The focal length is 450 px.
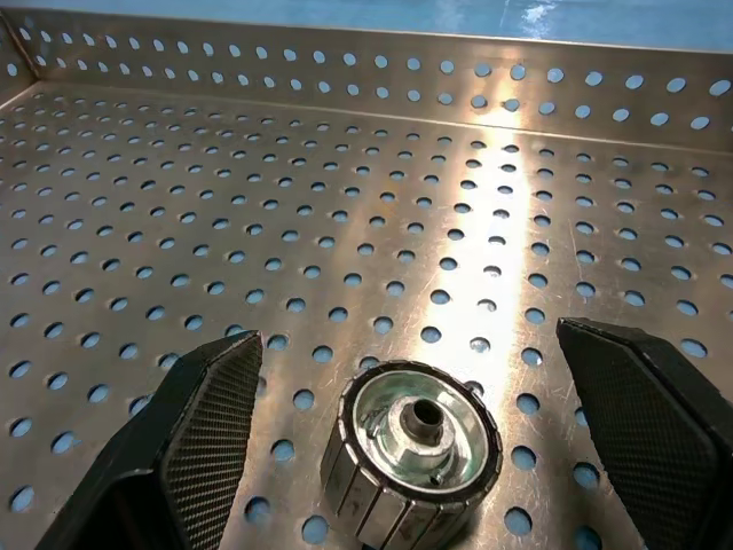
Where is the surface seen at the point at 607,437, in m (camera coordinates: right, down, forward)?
(0.045, 0.030, 0.085)

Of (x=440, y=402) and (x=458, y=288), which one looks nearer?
(x=440, y=402)

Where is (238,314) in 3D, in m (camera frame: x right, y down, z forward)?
(-0.046, 0.013, 0.165)

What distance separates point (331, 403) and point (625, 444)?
0.083 metres

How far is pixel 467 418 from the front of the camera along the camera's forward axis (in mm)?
105

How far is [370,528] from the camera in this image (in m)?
0.101

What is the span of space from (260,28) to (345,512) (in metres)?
0.227

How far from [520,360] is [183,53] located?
23.9 centimetres

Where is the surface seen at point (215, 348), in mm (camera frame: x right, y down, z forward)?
(-29, 14, 88)

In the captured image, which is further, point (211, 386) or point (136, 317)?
point (136, 317)

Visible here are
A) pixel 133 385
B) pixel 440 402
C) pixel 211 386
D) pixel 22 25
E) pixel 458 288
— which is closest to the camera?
pixel 211 386

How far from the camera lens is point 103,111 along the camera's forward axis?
26.5 cm

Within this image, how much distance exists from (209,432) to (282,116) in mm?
214

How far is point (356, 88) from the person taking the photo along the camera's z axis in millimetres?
242

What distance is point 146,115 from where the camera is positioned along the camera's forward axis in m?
0.260

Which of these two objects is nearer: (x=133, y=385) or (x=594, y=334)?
(x=594, y=334)

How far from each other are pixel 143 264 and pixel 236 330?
0.055m

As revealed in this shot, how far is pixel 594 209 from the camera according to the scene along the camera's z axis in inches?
7.72

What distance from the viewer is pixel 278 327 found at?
0.526 ft

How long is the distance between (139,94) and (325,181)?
151 mm

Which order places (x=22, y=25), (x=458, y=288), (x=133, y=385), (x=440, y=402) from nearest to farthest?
(x=440, y=402)
(x=133, y=385)
(x=458, y=288)
(x=22, y=25)

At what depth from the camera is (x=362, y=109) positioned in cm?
25.0

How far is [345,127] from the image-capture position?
0.798ft
